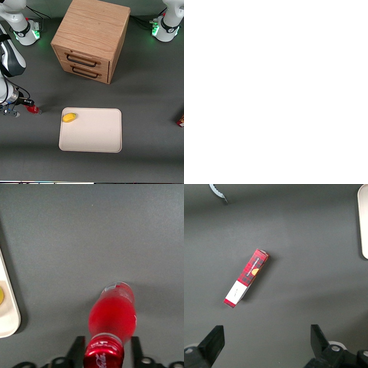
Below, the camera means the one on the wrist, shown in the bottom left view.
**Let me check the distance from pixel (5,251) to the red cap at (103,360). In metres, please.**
0.257 metres.

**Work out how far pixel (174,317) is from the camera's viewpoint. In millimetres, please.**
276 millimetres.

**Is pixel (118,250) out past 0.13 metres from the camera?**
Yes.

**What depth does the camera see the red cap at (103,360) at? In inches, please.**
4.5 inches.

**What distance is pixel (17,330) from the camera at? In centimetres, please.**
32.3 centimetres.

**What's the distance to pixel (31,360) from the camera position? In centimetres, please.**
32.6 centimetres.

